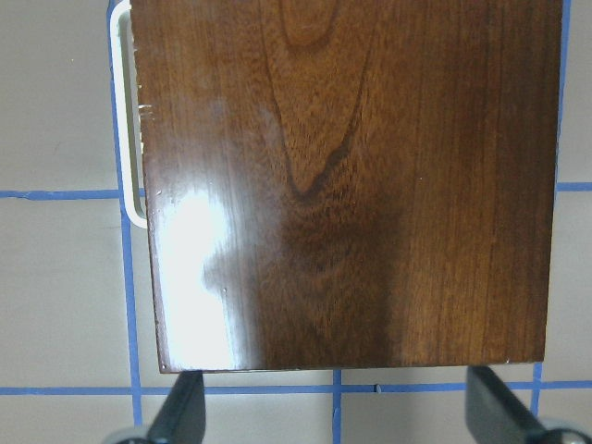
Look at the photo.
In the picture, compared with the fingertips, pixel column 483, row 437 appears lower.
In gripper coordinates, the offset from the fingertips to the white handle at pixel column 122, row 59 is 0.143 m to the left, 0.159 m up and 0.172 m forward.
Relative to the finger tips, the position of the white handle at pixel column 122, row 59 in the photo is higher.
